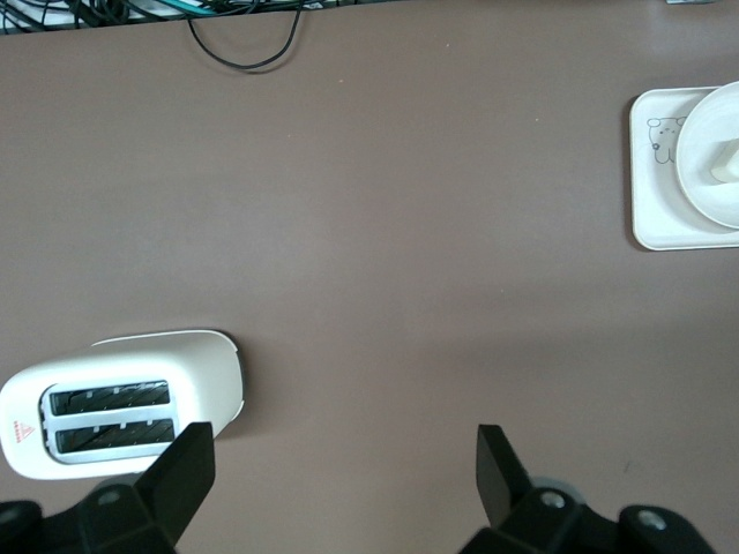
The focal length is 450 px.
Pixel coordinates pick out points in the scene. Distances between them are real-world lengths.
### Quick check: how far is the point at <495, 298> from the point at <664, 345>? Tell me briefly.
Roughly 25.3 cm.

### How do the point at <495, 298> and the point at <112, 538> compare, which is closer to the camera? Tell me briefly.
the point at <112, 538>

### Is it more than 150 cm from the camera to the point at <664, 345>? (Y/N)
N

